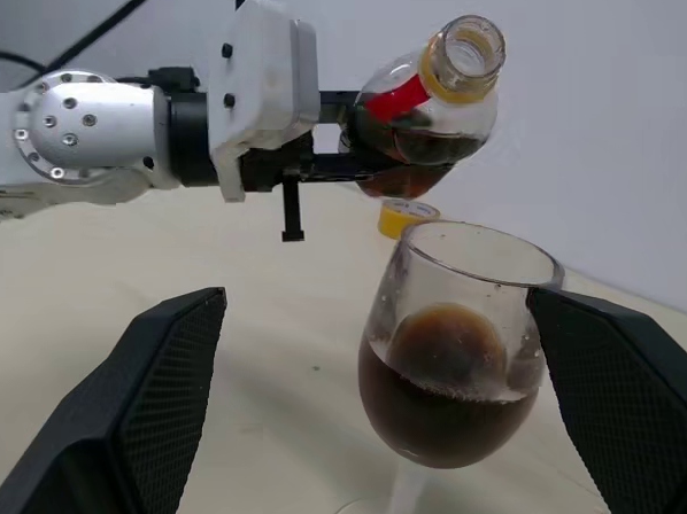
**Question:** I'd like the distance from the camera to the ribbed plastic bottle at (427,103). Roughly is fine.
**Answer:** ~18 cm

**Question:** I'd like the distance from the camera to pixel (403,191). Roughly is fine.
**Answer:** ~24 cm

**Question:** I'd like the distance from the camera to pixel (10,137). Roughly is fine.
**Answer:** ~19 cm

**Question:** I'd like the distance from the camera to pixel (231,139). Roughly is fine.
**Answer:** ~17 cm

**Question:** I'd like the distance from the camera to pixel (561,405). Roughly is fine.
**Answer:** ~9 cm

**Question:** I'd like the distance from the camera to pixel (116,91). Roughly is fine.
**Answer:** ~20 cm

